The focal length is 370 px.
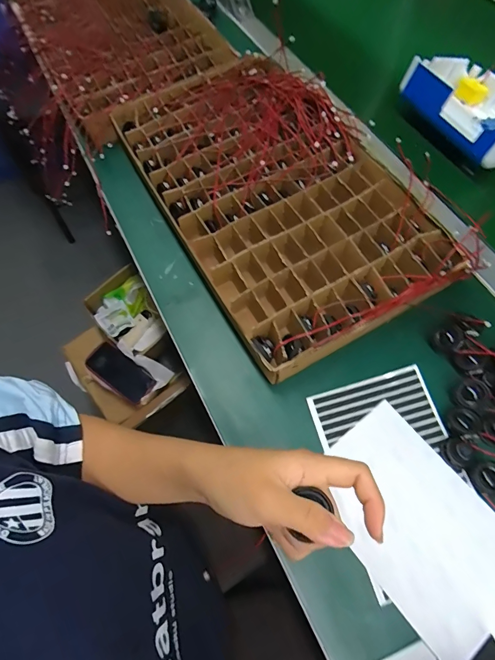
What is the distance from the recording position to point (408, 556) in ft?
1.060

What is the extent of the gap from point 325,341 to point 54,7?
0.777 m

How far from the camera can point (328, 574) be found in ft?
1.041

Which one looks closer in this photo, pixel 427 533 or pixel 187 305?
pixel 427 533

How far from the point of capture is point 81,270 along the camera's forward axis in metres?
1.625

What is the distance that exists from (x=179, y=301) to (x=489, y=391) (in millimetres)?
342

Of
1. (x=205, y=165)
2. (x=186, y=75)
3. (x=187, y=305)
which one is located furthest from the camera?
(x=186, y=75)

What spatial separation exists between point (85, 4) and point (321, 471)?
0.791m

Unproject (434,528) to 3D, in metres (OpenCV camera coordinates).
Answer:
(0.166, 0.177, 0.331)

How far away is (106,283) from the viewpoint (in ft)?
3.099

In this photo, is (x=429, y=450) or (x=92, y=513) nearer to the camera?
(x=92, y=513)

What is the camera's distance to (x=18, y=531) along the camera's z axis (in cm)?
21.3

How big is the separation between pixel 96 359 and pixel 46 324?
1340 millimetres

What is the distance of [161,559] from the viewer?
0.313m

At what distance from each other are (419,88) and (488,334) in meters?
0.359

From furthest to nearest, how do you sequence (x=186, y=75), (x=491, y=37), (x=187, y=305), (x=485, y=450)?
(x=491, y=37) > (x=186, y=75) > (x=187, y=305) > (x=485, y=450)

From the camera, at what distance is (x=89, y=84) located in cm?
55.7

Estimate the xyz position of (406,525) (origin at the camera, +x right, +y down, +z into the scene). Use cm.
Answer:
(14.3, 17.6, 33.3)

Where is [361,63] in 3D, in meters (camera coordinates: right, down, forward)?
(0.539, -1.260, 1.756)

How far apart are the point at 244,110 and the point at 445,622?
0.597 meters

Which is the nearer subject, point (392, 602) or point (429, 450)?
point (392, 602)

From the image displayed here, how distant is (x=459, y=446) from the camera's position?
344mm

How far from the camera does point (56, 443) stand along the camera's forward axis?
30.1cm
